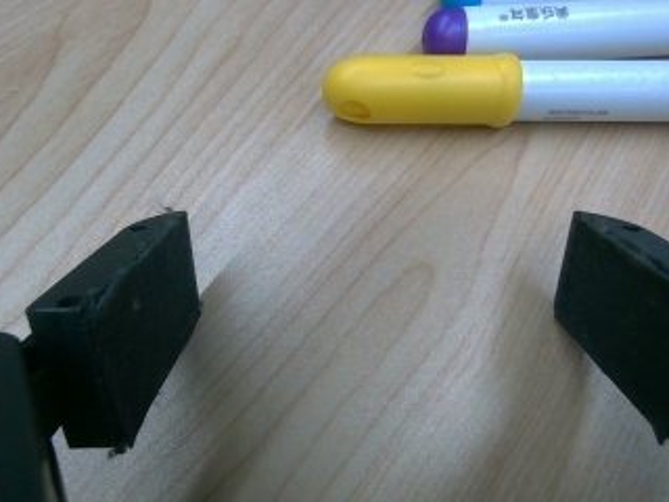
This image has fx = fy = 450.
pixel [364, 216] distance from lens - 10.8 cm
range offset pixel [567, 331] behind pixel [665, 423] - 3.4 cm
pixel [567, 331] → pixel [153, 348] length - 8.2 cm
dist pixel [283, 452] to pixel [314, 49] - 10.7 cm
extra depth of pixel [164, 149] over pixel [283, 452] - 3.0 cm
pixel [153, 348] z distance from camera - 7.0 cm
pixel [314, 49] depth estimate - 13.1 cm
